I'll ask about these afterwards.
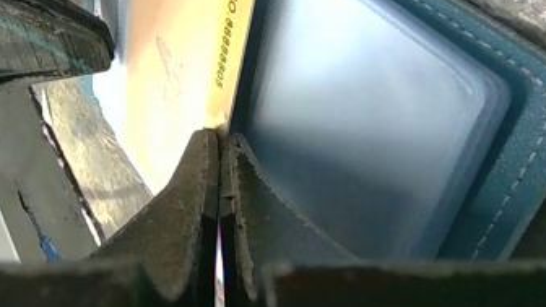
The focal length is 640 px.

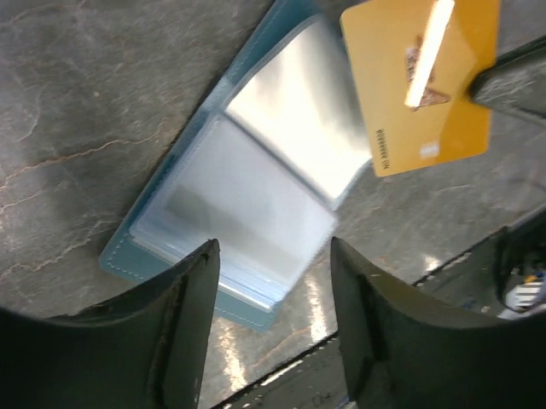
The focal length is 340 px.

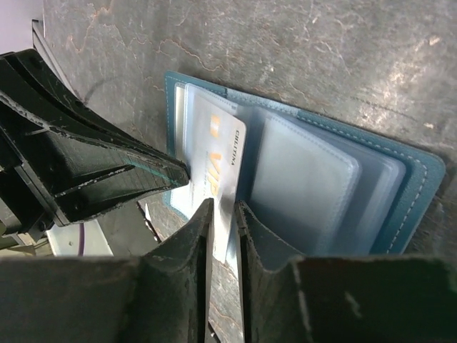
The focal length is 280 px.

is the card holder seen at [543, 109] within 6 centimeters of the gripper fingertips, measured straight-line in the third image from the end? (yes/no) no
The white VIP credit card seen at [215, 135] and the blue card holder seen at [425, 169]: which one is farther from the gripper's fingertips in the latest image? the blue card holder
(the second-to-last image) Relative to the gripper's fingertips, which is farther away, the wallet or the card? the card
